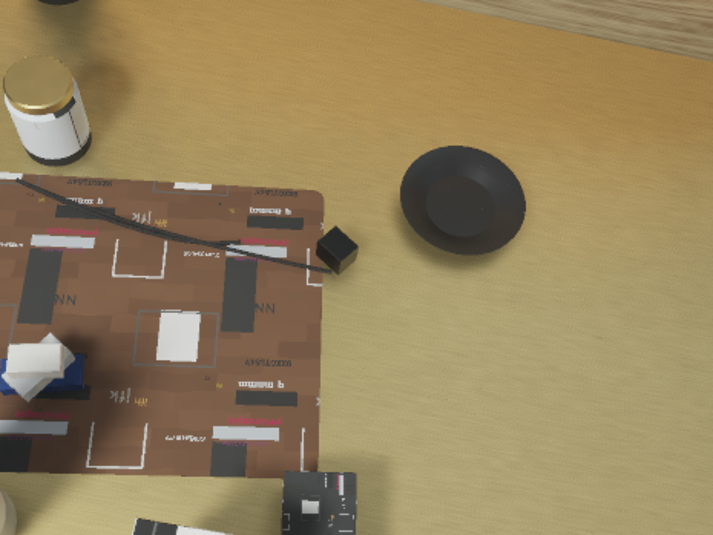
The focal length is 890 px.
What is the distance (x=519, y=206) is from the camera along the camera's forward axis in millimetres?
1021

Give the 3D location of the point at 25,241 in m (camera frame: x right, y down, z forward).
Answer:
(-0.355, -0.028, 0.960)

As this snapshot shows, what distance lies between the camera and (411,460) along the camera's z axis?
35.02 inches

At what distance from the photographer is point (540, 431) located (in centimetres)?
91.7

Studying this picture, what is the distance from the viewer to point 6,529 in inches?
31.41

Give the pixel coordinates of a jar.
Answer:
[46,111]

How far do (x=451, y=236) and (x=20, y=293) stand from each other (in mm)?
469

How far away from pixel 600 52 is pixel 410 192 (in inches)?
13.86

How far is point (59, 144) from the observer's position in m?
0.967

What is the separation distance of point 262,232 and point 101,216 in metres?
0.175

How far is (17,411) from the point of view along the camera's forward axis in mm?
875

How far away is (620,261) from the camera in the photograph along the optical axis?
102.1cm

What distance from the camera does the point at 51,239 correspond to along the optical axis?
3.162ft

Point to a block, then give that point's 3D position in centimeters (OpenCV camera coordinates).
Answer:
(36, 361), at (-30.3, 8.9, 84.3)

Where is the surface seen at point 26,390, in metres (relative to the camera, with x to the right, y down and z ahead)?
(-0.315, 0.117, 0.849)
